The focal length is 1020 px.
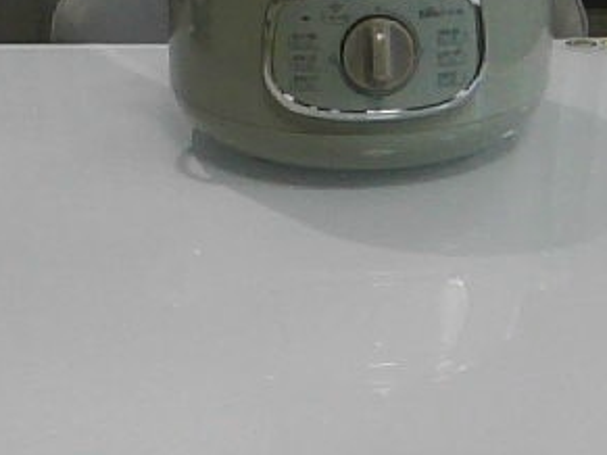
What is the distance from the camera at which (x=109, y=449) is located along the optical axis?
0.398 metres

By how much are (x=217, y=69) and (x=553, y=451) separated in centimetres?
31.6

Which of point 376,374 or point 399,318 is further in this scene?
point 399,318

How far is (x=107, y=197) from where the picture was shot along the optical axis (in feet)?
2.003

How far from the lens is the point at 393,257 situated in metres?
0.534

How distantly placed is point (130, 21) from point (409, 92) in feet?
1.506

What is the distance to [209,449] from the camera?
39.4 cm

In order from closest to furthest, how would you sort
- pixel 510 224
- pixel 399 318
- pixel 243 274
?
pixel 399 318 → pixel 243 274 → pixel 510 224

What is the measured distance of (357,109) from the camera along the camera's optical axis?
1.877 feet

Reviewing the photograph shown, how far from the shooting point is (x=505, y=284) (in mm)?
505

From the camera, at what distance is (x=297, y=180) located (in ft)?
2.051

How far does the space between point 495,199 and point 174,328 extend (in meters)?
0.220

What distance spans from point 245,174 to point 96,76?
0.768ft

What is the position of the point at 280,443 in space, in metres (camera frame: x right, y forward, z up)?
(-0.009, 0.396, -0.084)

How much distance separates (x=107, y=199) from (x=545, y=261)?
0.838ft

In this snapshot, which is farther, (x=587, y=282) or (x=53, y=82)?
(x=53, y=82)

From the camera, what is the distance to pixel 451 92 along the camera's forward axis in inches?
22.73

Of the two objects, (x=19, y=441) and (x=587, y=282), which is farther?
(x=587, y=282)

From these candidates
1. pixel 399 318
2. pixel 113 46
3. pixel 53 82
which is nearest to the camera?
pixel 399 318

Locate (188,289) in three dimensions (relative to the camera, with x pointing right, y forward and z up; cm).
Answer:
(-5.7, 51.0, -3.1)

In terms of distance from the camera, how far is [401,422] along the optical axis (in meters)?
0.405

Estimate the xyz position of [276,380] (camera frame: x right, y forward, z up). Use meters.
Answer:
(-0.011, 0.434, -0.065)

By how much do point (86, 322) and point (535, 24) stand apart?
31.8 cm
